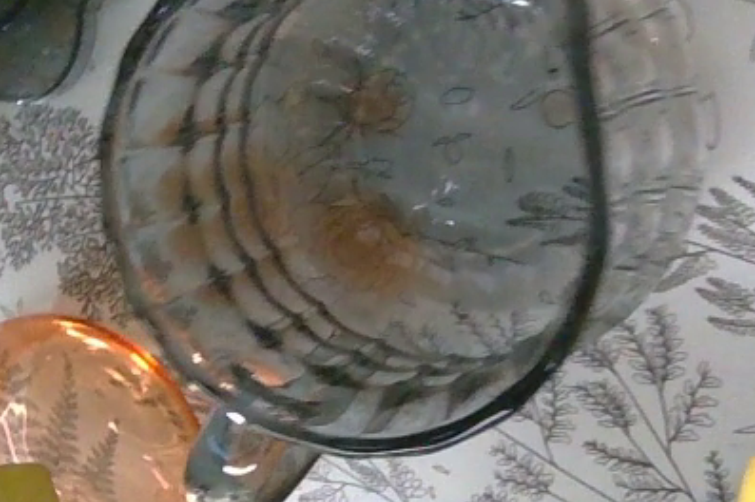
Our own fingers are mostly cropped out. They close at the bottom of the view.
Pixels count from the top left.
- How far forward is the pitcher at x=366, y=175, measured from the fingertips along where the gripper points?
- 11.8cm forward.
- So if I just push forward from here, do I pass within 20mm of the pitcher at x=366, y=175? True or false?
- True.
